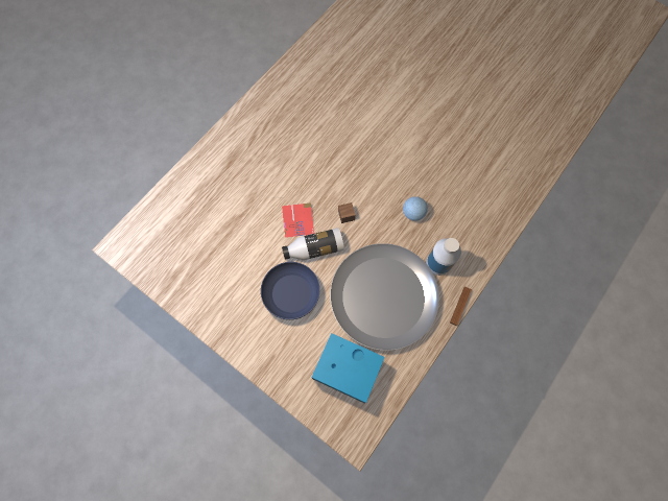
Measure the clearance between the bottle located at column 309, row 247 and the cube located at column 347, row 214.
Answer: 2.4 cm.
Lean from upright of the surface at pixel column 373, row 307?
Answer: 90 deg.
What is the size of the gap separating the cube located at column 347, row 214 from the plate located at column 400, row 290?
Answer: 7.6 cm.
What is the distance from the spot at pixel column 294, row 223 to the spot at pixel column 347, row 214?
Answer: 12.6 cm.
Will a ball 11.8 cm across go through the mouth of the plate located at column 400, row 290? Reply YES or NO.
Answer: YES.
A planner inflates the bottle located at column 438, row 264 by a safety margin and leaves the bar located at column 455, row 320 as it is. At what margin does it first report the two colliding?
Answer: 4.9 cm.
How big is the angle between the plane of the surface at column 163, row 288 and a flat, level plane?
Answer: 0 deg.
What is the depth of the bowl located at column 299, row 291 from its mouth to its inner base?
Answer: 3.3 cm.
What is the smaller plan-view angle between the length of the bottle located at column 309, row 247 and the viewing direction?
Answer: 75 deg.
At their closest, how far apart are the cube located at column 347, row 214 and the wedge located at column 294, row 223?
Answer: 6.3 cm.
